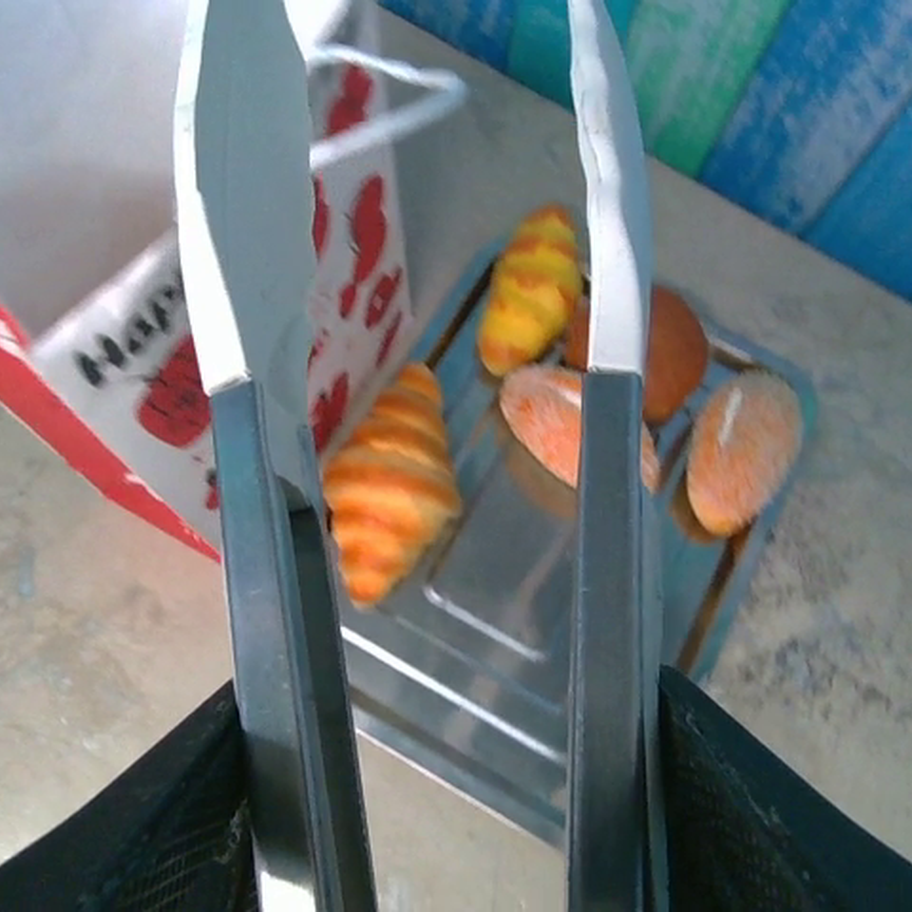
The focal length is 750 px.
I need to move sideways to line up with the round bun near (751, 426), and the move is 18.0 cm right.
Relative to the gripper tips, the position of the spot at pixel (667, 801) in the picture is lower.
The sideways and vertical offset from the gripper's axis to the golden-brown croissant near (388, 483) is 3.8 cm left and 14.0 cm down.
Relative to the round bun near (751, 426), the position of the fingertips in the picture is lower.
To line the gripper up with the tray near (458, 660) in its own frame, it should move 0.3 cm right and 24.2 cm down.
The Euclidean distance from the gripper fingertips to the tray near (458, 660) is 35.9 cm.
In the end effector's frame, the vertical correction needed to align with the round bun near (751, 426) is 12.3 cm down.
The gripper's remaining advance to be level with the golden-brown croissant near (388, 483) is 29.8 cm.
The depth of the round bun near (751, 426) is 45.2 cm.
